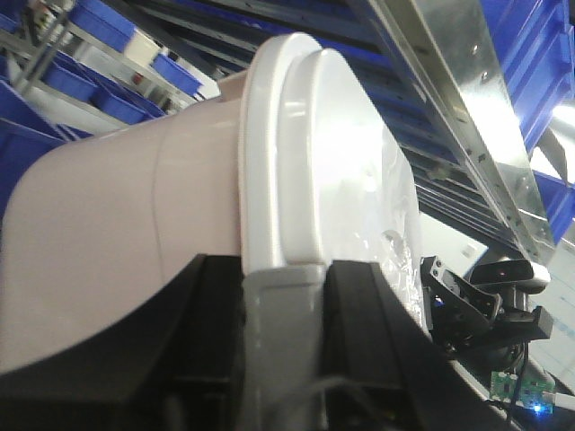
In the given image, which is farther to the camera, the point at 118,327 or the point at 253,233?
the point at 253,233

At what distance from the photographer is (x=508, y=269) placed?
43.1 centimetres

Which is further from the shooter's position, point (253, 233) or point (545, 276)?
point (545, 276)

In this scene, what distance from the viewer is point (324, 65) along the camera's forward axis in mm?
135

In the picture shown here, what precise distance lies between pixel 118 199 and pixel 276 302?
76 mm

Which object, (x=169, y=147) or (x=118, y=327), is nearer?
(x=118, y=327)

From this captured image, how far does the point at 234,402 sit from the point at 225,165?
6.9cm

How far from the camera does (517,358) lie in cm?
39.0

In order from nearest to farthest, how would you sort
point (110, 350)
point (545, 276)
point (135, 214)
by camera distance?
point (110, 350), point (135, 214), point (545, 276)

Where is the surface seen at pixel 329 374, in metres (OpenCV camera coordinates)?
(0.010, 0.036, 0.089)

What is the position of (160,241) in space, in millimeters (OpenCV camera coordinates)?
(-36, 14, 138)

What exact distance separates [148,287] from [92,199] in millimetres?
41

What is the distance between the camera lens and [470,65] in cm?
51.9

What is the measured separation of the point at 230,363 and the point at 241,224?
0.145 ft

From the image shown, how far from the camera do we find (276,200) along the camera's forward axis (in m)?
0.11

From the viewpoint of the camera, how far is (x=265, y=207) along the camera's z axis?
0.12m

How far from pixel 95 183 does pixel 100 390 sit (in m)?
0.12

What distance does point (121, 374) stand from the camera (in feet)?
0.21

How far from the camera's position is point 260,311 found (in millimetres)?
100

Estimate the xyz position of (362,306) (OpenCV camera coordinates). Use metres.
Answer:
(0.017, 0.023, 0.091)

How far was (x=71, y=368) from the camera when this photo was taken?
6.4cm

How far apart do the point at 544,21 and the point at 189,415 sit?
0.72 meters

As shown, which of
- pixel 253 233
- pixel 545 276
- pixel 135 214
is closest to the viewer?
pixel 253 233
